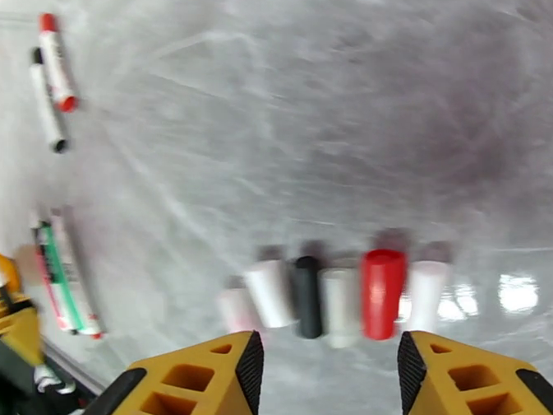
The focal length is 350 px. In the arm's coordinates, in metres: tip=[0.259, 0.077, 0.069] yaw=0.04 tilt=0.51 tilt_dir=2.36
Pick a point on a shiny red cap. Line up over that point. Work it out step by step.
Shiny red cap: pixel (382, 292)
Spot straight below the gripper: (377, 284)
Offset right in the image ≈ 0.002 m
Offset up in the image ≈ -0.003 m
Image right, in the arm's axes = (cos(yaw), sin(yaw)) = (cos(0.04), sin(0.04)) = (0.999, 0.040)
Image up, in the arm's axes = (-sin(yaw), cos(yaw)) = (-0.040, 0.999)
Move = offset right × image right + offset up × image up = 0.002 × (0.999, 0.040) + (-0.003) × (-0.040, 0.999) = (0.002, -0.003) m
Target = tip + move = (0.259, 0.077) + (0.002, -0.003) = (0.261, 0.074) m
Length of the move = √(0.002² + (-0.003)²) = 0.004 m
Lined up already (within 0.02 m)? 0.004 < 0.02, so yes
